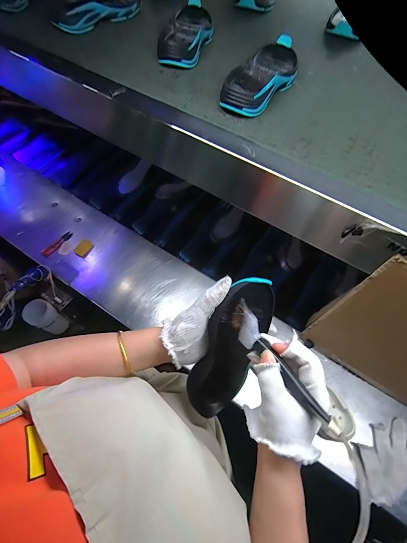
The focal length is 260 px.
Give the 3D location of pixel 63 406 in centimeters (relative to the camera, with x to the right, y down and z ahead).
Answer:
(-11.5, 11.1, 21.3)

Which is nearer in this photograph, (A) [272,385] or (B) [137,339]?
(A) [272,385]

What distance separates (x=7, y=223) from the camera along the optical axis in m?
0.845

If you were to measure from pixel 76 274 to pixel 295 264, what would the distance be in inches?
24.74

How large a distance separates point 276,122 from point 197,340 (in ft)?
1.154

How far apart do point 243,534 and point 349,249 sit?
2.284ft

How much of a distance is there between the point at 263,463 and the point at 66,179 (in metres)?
1.109

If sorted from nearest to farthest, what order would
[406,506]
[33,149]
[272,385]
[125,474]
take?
[125,474], [272,385], [406,506], [33,149]

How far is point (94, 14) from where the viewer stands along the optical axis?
520mm

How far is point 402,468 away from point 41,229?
111.9cm

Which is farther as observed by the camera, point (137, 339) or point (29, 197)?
point (29, 197)

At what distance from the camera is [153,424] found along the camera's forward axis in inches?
9.22

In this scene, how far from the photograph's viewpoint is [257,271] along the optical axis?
0.836 metres

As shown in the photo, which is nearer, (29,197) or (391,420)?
(391,420)

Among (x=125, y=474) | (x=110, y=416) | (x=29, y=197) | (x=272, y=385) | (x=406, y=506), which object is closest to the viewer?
(x=125, y=474)

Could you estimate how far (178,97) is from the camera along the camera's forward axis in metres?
0.432

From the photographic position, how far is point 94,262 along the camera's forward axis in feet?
2.516

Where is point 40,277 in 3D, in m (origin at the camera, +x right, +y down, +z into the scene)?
(-0.439, 0.017, 0.701)

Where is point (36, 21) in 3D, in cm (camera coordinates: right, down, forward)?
(-37.7, -56.4, 58.6)

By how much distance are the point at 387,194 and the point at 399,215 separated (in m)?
0.039

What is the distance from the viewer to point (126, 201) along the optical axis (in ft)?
3.002

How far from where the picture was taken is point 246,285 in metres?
0.320

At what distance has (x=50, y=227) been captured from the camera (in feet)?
2.705
